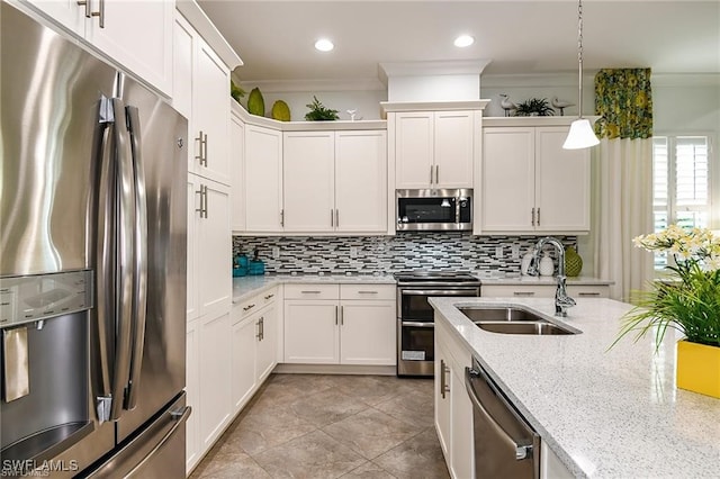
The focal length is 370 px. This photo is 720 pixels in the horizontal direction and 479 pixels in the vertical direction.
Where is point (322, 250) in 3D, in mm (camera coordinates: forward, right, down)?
(3998, -405, 115)

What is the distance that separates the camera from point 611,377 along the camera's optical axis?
1021 millimetres

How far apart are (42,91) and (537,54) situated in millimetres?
3728

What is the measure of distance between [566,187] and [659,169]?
129cm

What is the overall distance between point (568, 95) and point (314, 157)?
8.92 feet

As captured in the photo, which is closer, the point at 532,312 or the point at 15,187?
the point at 15,187

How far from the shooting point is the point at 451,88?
3.63m

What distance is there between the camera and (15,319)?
0.73 m

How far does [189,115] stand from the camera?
70.9 inches

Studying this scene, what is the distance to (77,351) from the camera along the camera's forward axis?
87 centimetres

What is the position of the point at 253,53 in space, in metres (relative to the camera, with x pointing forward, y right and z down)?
(3.33, -0.95, -1.67)

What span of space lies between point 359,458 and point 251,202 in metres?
2.33

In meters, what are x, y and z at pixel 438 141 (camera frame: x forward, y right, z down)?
(3.51, 0.74, -0.93)

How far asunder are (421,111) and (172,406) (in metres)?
3.08

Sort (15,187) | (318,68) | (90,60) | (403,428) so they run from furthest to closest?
(318,68), (403,428), (90,60), (15,187)

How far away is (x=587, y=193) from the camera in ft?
11.6

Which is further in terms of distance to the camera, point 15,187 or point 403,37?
point 403,37

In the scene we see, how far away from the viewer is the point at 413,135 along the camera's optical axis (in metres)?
3.52

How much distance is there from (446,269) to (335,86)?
226cm

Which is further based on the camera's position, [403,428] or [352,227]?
[352,227]

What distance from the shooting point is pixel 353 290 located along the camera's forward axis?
3.43 meters

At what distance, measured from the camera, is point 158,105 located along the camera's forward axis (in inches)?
48.8

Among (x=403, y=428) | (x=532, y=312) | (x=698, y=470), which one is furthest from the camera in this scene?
(x=403, y=428)
